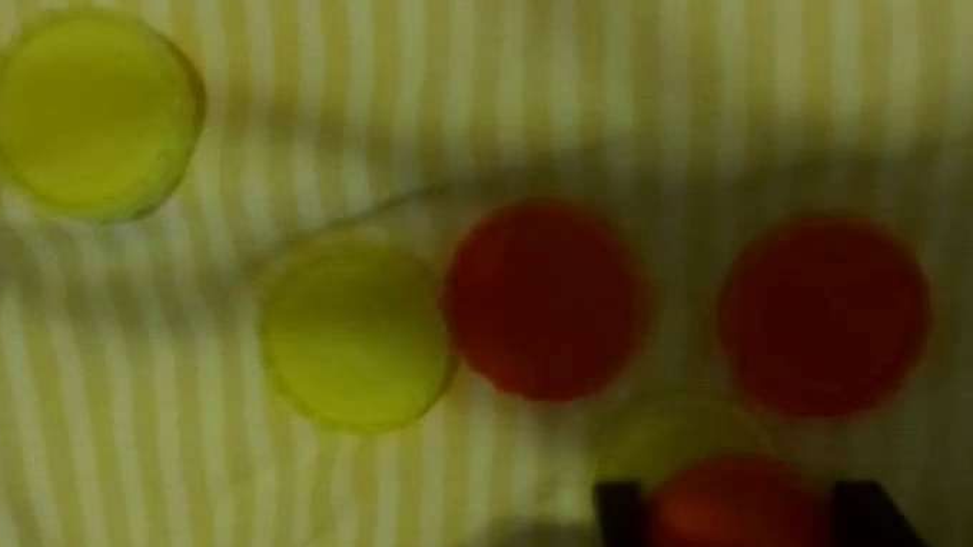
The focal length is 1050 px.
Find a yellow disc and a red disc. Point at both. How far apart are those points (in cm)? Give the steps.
Yellow disc: pixel (95, 92), depth: about 16.0 cm
Red disc: pixel (826, 295), depth: about 16.3 cm
Gap in the image plane: about 11.6 cm
Depth gap = 16.3 - 16.0 = 0.3 cm
Total distance = sqrt(gap in the image plane^2 + depth gap^2) = sqrt(11.6^2 + 0.3^2) = 11.6 cm
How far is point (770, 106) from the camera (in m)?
0.157
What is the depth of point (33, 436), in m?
0.183
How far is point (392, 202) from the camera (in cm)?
16.6
